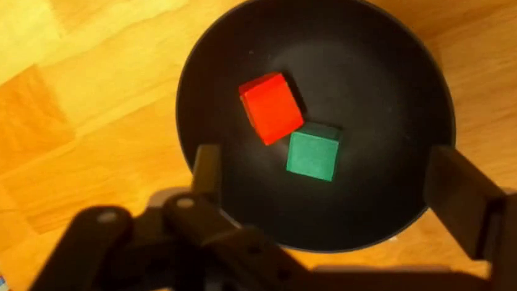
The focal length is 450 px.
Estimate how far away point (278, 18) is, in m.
0.293
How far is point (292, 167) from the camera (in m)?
0.342
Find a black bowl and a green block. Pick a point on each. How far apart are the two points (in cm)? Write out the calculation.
Black bowl: at (352, 59), depth ≈ 31.3 cm
Green block: at (314, 146), depth ≈ 32.7 cm
Gap across the image ≈ 6.5 cm
Depth gap = 32.7 - 31.3 = 1.4 cm
Total distance = √(gap across the image² + depth gap²) = √(6.5² + 1.4²) = 6.6 cm
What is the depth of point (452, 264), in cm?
34.8
